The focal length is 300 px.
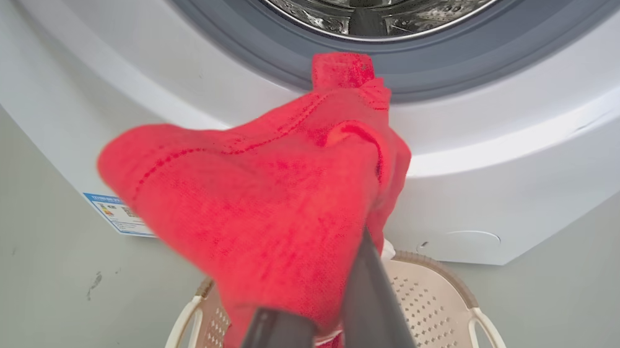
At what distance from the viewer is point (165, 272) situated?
0.47 m

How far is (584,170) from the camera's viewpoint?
27.0cm

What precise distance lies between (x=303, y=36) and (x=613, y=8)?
0.23 metres

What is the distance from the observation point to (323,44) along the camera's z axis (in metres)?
0.28

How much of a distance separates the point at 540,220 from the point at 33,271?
71.4 cm

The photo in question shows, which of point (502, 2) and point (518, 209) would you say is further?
point (518, 209)

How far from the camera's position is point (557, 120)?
243 mm

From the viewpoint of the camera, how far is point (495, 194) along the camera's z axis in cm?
31.3

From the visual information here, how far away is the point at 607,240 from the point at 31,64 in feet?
2.90

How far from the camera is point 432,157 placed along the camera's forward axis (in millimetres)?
295

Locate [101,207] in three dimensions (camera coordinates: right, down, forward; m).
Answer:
(-0.274, 0.045, 0.417)

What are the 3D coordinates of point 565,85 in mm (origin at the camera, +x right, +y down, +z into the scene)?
(205, -71, 224)

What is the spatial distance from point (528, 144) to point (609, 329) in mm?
448

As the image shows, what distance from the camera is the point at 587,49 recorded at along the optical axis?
0.655 feet

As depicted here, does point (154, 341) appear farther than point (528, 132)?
Yes

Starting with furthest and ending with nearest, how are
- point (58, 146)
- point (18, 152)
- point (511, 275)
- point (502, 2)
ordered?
point (18, 152) → point (511, 275) → point (58, 146) → point (502, 2)

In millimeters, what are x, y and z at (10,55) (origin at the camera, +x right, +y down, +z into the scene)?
(-223, -89, 232)

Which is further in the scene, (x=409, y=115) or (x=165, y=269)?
(x=165, y=269)

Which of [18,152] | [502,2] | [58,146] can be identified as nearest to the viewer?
[502,2]

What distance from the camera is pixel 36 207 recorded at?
0.53 m

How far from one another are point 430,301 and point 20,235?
2.070 ft

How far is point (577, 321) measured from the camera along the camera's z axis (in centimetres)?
44.8

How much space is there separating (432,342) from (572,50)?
0.35 meters
